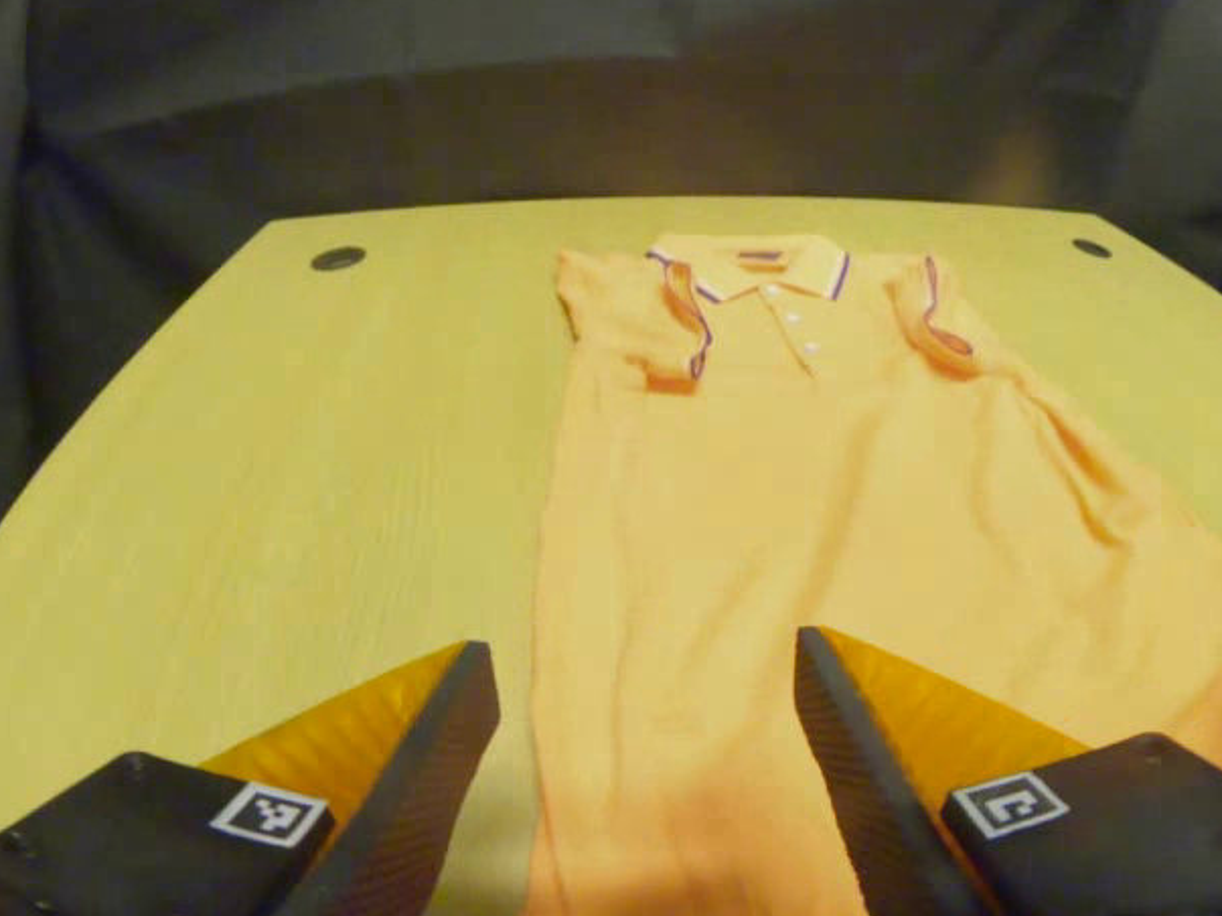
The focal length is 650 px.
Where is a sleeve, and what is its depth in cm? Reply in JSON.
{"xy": [629, 294], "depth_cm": 51.8}
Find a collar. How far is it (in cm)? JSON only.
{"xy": [799, 260], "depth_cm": 57.8}
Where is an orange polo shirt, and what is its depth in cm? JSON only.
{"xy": [827, 467], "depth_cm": 35.0}
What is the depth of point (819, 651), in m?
0.13
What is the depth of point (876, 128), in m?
0.73
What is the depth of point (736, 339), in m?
0.47
